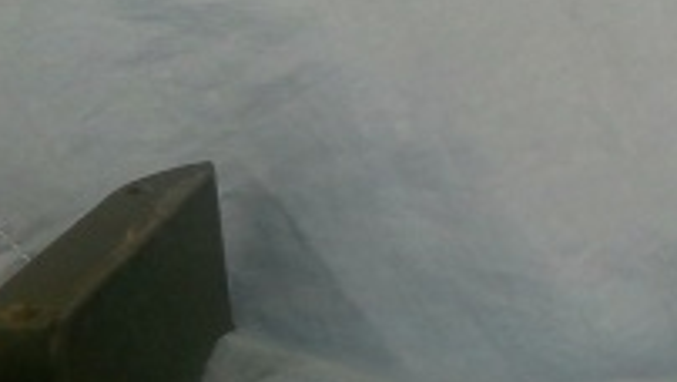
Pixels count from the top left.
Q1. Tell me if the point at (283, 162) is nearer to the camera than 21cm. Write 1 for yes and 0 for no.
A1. 1

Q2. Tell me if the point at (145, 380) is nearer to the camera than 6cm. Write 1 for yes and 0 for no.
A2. 0

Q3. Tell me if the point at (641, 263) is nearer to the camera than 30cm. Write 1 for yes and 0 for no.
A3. 1

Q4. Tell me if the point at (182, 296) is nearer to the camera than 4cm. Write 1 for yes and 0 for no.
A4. 0

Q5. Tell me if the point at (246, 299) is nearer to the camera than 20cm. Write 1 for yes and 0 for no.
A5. 1

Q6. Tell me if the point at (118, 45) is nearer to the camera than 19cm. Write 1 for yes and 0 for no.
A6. 1

